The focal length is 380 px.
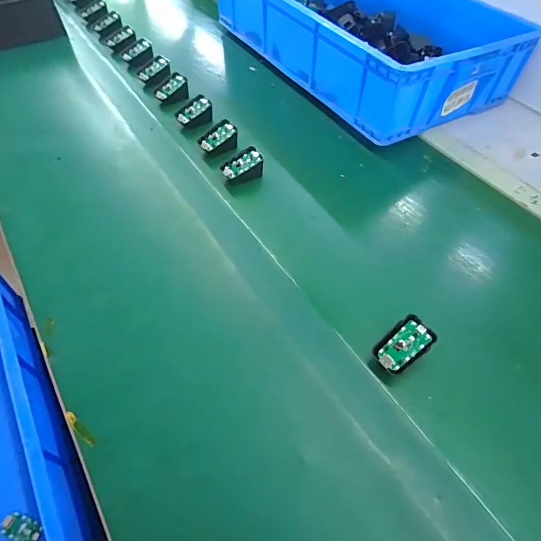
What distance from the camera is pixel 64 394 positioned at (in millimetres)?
434

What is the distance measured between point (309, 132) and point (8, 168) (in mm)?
536

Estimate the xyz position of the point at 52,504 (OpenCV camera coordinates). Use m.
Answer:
(-0.291, 0.313, 0.527)

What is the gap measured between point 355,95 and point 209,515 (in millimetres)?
669

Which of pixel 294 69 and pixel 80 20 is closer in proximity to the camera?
pixel 294 69

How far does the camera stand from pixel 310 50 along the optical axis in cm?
73.8

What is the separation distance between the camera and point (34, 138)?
0.713m

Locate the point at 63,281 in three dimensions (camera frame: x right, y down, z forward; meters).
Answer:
(-0.271, 0.015, 0.516)

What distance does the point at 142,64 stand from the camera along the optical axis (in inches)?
33.28

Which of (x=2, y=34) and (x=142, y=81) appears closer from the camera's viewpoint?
(x=142, y=81)

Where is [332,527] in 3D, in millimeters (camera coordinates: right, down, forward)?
(58, 238, 353)

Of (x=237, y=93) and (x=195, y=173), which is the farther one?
(x=237, y=93)

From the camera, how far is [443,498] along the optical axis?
35.9cm

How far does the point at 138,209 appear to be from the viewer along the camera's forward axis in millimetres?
594

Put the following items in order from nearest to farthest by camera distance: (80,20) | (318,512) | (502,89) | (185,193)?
(318,512) < (185,193) < (502,89) < (80,20)

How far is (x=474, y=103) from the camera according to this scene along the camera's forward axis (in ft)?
2.470

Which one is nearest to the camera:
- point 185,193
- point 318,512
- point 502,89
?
point 318,512

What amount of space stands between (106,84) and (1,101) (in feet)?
0.671

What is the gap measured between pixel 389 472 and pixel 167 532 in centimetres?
21.8

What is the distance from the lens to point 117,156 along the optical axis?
670 millimetres

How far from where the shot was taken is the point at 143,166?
25.87 inches

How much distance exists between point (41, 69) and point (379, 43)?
76.6 cm

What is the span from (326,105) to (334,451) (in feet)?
2.091
